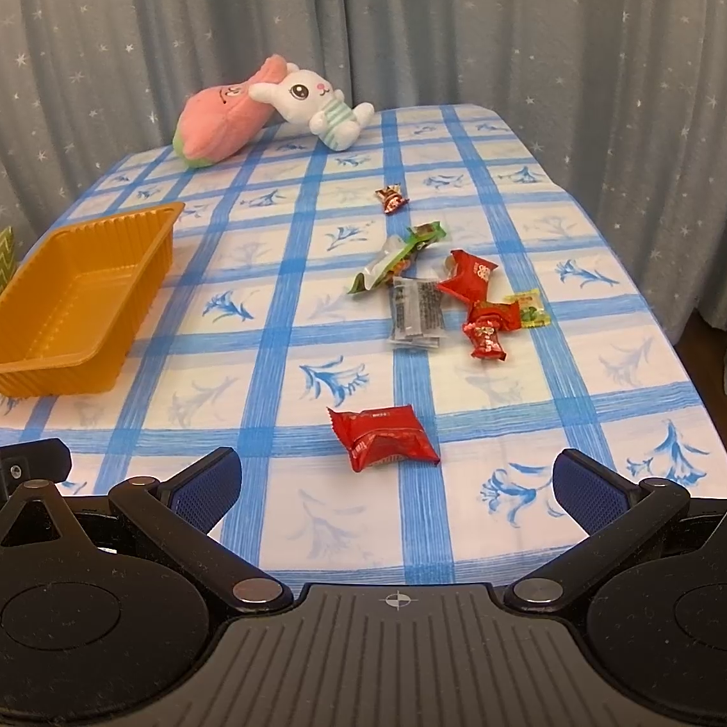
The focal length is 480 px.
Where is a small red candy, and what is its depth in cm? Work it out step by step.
Pixel: (375, 436)
Opposite edges: (339, 440), (424, 431)
Apparent size = sqrt((424 - 339)^2 + (440 - 431)^2) = 85 px
Physical size ≈ 5.5 cm
Depth = focal length * physical size / apparent size = 480 * 5.5 / 85 = 31.1 cm
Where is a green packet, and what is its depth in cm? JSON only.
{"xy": [396, 253], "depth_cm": 45.6}
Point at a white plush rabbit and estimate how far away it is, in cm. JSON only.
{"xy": [303, 98], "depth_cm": 66.4}
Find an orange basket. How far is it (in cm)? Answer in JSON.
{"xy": [69, 314], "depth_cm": 47.7}
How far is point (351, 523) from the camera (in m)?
0.283
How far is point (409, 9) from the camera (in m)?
0.771
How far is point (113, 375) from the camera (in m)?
0.382
